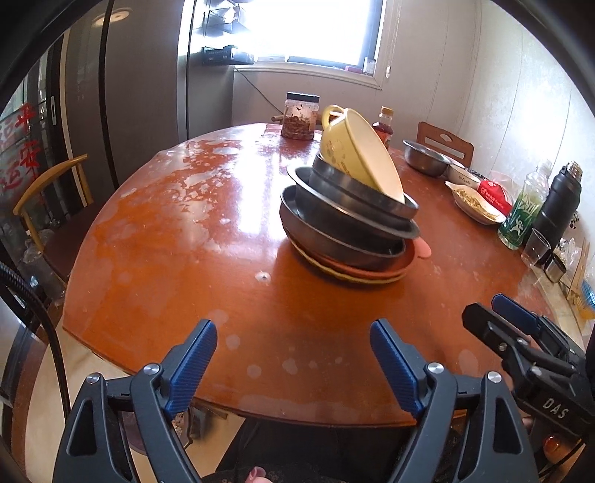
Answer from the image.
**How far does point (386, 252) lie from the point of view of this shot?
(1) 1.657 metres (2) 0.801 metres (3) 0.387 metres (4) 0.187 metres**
(4)

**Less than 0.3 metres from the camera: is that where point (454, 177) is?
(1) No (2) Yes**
(1)

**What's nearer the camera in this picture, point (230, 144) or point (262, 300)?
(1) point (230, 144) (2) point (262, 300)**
(2)

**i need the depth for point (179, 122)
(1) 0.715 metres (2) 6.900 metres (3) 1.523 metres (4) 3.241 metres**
(1)

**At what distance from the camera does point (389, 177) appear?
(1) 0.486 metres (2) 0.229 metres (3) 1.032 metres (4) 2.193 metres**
(2)

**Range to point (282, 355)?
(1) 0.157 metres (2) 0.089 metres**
(1)

